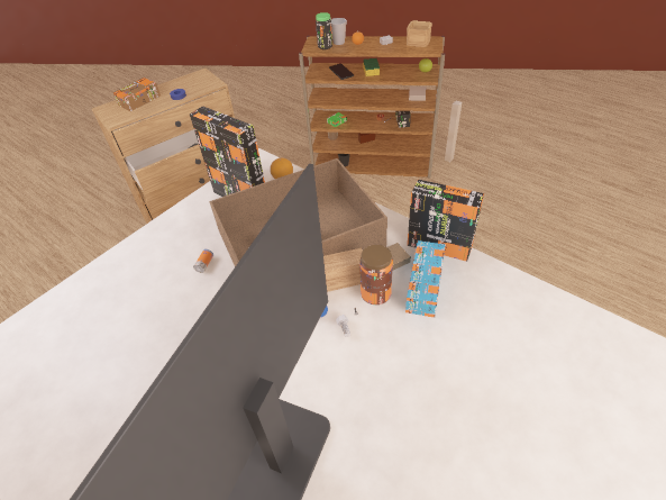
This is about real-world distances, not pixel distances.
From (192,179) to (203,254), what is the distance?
3.523 feet

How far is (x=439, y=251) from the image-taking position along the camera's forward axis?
1.22m

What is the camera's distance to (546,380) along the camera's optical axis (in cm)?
102.5

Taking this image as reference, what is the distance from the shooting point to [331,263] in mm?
1185

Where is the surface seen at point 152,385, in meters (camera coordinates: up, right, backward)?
(-0.145, -0.194, -0.502)

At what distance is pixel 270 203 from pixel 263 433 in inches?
30.75

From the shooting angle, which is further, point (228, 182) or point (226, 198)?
point (228, 182)

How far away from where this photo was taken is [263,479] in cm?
90.8

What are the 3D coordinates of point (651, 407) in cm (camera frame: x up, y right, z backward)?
(-32.2, 65.4, -97.2)

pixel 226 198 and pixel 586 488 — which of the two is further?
pixel 226 198

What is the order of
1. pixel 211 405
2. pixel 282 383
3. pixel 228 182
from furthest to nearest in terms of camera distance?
pixel 228 182
pixel 282 383
pixel 211 405

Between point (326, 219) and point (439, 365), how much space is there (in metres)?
0.56

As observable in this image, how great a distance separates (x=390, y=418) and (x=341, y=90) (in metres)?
2.04

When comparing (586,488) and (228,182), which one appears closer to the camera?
(586,488)

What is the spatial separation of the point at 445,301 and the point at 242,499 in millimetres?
640

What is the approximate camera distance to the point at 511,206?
253.4 centimetres

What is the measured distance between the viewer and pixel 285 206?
2.288 feet

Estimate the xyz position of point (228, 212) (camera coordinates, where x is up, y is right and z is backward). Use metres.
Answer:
(0.108, -0.304, -1.369)

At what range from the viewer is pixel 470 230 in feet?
3.91

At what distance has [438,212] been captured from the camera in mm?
1192

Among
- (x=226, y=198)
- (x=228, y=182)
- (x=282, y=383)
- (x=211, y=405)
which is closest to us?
(x=211, y=405)

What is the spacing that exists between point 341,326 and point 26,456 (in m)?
0.72

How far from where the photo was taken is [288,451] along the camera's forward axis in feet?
3.01
